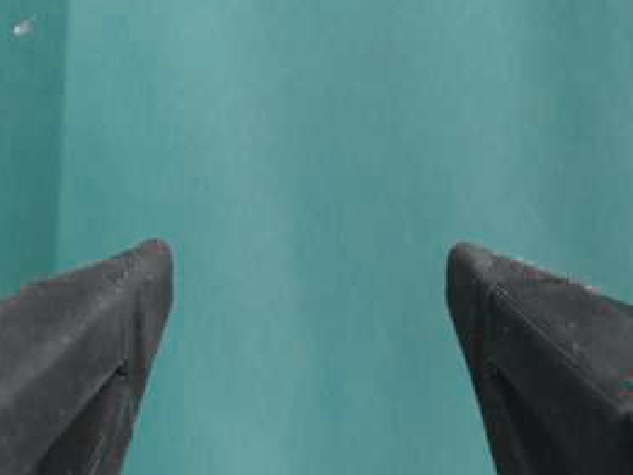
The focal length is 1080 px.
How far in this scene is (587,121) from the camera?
0.27m

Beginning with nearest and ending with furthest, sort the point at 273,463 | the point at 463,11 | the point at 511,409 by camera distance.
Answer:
the point at 511,409 → the point at 273,463 → the point at 463,11

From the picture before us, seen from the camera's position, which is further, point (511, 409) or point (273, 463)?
point (273, 463)

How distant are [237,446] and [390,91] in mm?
94

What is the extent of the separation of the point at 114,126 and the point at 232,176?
3.1 centimetres

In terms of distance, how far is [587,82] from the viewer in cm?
27.3

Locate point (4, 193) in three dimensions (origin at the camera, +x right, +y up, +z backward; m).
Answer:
(-0.075, 0.011, -0.258)

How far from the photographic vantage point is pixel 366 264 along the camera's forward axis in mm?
261

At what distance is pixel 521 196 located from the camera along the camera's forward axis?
0.27 meters

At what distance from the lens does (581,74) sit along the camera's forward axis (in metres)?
0.27

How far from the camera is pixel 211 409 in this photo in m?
0.25

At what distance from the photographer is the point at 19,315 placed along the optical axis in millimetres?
106

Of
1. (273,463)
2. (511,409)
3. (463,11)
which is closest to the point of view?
(511,409)

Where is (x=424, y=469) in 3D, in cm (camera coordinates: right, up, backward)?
(2.5, -5.3, -25.2)

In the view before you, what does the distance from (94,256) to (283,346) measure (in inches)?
1.96

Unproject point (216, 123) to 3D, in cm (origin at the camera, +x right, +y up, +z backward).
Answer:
(-2.4, 2.8, -26.5)

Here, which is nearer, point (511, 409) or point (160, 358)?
point (511, 409)

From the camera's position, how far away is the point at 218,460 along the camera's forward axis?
249mm

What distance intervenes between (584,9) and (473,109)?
0.04 meters

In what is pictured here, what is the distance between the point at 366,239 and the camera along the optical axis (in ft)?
0.86

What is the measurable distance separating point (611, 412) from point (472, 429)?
17.1 centimetres

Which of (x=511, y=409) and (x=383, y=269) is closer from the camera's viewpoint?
(x=511, y=409)

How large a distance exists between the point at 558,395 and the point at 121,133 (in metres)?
0.18
